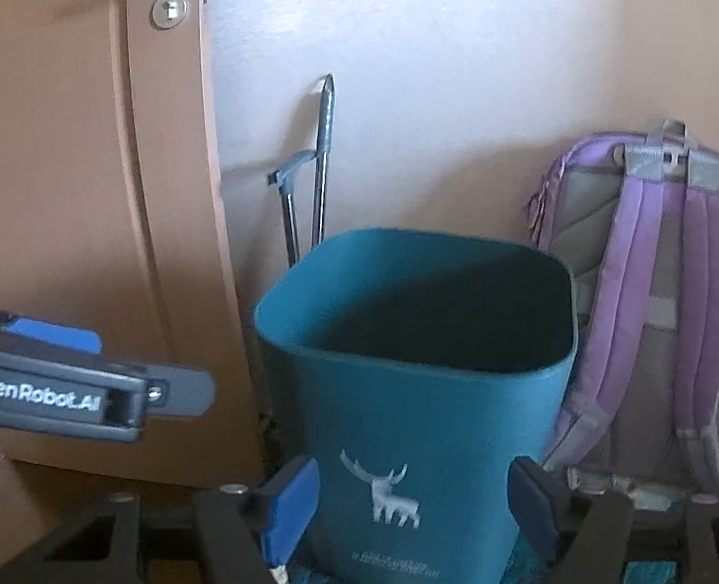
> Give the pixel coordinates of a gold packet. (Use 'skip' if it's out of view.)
skip
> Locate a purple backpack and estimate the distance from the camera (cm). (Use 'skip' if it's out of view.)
(668, 304), 51.4 centimeters
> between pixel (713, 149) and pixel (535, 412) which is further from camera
Pixel (713, 149), it's more distant.
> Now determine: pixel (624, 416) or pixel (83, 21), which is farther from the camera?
Pixel (83, 21).
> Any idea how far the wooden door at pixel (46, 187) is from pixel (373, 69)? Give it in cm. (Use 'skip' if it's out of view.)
Somewhere around 57.6 centimeters.
